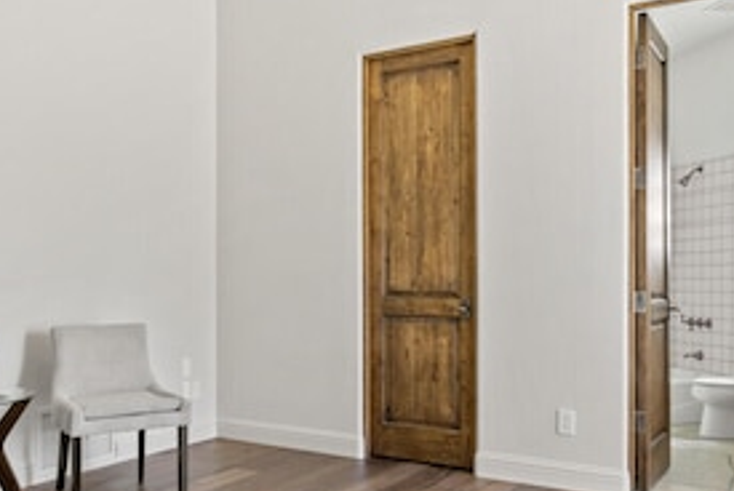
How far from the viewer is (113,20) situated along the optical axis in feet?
14.7

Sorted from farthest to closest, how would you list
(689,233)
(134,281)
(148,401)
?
(689,233), (134,281), (148,401)

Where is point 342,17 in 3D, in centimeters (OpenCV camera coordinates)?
(-16, -135, 485)

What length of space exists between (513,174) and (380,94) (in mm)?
994

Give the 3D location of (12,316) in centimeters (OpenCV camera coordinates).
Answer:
(-177, 35, 382)

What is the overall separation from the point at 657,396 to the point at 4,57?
3763 millimetres

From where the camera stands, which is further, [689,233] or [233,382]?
[689,233]

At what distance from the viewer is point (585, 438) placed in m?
4.02

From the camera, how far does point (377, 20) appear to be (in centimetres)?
472

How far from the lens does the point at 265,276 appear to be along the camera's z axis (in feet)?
16.6

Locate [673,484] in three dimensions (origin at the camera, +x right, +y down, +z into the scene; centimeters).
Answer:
(157, 125, 425)

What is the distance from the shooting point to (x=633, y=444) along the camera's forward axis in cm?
397

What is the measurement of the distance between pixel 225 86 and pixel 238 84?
0.11m

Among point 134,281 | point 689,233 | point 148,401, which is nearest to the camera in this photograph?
point 148,401

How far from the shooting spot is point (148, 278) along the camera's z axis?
183 inches

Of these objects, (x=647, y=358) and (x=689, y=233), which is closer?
(x=647, y=358)

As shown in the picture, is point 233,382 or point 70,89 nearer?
point 70,89

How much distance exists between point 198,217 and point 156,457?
5.03 ft

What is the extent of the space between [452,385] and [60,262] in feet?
7.32

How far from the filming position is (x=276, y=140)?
5.06m

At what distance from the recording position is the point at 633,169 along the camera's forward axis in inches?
158

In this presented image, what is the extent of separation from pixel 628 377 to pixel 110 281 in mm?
2776

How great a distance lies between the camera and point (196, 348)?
501 centimetres
